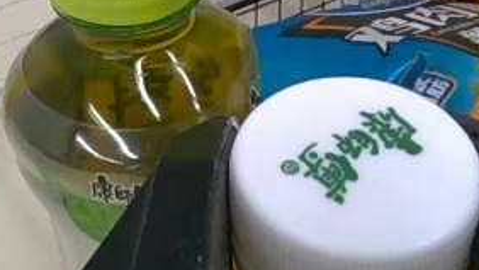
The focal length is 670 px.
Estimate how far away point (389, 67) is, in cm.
20.7
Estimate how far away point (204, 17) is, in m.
0.148
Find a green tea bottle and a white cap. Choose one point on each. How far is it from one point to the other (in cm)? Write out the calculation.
Green tea bottle: pixel (138, 58), depth: about 13.9 cm
White cap: pixel (357, 180), depth: about 7.8 cm
Offset across the image: about 4.2 cm
Depth offset = 13.9 - 7.8 = 6.1 cm
Distance = sqrt(offset across the image^2 + depth offset^2) = sqrt(4.2^2 + 6.1^2) = 7.4 cm
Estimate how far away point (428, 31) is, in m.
0.220
